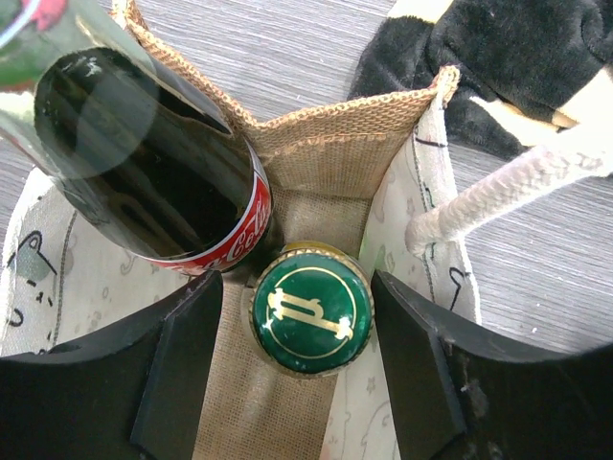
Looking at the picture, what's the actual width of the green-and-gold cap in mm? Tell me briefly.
Roughly 26 millimeters.

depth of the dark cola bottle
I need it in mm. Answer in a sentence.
That's 75 millimeters.

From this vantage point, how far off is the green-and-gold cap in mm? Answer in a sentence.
It's 76 millimeters away.

